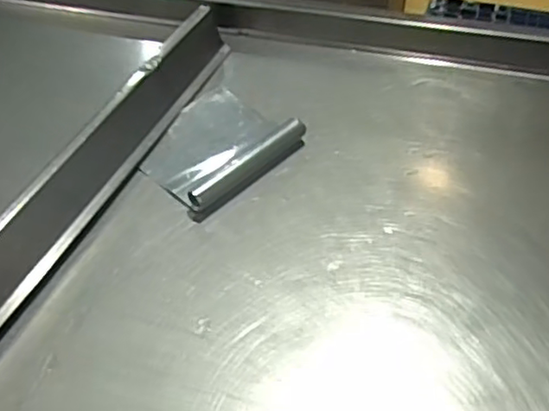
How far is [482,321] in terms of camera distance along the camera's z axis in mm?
548

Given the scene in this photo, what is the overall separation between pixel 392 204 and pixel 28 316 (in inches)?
13.86

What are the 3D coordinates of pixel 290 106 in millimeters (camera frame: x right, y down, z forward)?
(17, -113, 752)

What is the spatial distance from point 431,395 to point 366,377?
0.05 metres

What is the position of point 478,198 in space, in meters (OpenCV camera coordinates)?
(0.192, -0.007, 0.637)

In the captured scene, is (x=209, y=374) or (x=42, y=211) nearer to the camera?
(x=209, y=374)

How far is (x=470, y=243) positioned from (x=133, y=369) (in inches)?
12.43

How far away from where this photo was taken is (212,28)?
0.80m

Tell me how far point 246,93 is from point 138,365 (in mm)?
367

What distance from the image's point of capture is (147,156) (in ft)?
2.26

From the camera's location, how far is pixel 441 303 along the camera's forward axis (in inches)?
22.02

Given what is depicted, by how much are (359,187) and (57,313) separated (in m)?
0.31

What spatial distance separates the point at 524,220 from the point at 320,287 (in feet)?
0.66

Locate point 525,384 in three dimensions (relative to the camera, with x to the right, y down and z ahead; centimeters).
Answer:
(18.9, 13.6, 51.2)

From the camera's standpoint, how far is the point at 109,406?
0.50 m

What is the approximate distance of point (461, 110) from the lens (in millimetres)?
738

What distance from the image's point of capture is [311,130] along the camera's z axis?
0.72m

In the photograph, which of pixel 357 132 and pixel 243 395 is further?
pixel 357 132

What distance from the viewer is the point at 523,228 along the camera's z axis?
610mm

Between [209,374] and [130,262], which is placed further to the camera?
[130,262]

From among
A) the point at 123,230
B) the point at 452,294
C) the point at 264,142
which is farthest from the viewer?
the point at 264,142

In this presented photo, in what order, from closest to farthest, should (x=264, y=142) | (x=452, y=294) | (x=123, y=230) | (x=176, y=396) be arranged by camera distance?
(x=176, y=396) < (x=452, y=294) < (x=123, y=230) < (x=264, y=142)

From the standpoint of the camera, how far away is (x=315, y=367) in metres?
0.52
